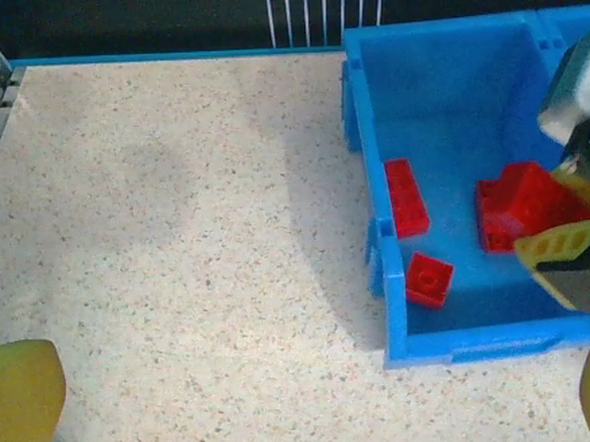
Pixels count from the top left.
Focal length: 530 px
> You're trying to reach the blue tray at 443,95. Move left or right?
Right
> Approach-axis distance from fingertips to the blue tray at 443,95, please.
0.379 meters
